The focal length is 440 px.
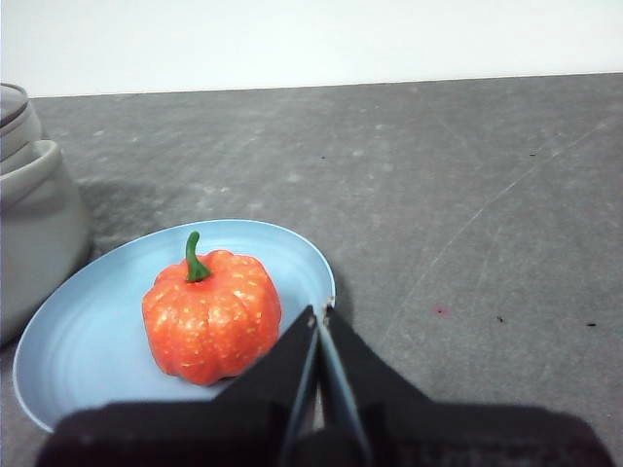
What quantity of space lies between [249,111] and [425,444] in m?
0.675

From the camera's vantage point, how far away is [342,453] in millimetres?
86

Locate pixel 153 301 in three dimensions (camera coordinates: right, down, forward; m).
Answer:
(-0.093, 0.039, 0.246)

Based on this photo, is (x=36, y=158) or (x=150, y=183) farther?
(x=150, y=183)

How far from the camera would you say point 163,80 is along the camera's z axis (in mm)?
818

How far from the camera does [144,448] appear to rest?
0.172 feet

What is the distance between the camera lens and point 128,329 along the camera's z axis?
1.006 ft

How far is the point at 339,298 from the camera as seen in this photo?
0.314 m

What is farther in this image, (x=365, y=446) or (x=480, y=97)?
(x=480, y=97)

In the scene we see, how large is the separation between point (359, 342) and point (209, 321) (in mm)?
147

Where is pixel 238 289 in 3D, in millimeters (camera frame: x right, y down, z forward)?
(-46, 32, 246)

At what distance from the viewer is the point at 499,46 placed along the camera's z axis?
26.40 inches

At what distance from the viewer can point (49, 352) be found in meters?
0.281

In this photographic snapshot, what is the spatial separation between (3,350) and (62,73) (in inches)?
28.81

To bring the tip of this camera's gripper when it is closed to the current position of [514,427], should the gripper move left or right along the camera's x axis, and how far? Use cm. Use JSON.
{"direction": "right", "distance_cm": 2.4}

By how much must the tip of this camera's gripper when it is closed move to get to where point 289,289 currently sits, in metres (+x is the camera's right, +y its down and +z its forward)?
(-0.022, 0.016, 0.187)

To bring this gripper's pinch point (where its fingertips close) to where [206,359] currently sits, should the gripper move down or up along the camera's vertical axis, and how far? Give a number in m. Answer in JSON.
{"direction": "down", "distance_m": 0.042}

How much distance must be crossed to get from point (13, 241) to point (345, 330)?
257mm

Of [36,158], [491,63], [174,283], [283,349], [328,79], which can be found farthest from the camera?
[328,79]

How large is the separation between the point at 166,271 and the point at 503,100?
20.54 inches

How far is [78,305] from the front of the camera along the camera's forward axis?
0.316 metres

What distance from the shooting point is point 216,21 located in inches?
29.08

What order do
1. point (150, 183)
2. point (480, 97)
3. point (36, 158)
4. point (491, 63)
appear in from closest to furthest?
1. point (36, 158)
2. point (150, 183)
3. point (480, 97)
4. point (491, 63)

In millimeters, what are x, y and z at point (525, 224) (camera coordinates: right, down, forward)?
(169, -6, 362)

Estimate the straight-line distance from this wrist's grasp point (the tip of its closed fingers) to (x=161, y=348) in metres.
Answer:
0.140

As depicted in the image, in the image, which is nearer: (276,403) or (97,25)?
(276,403)

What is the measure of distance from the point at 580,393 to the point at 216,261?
0.710 ft
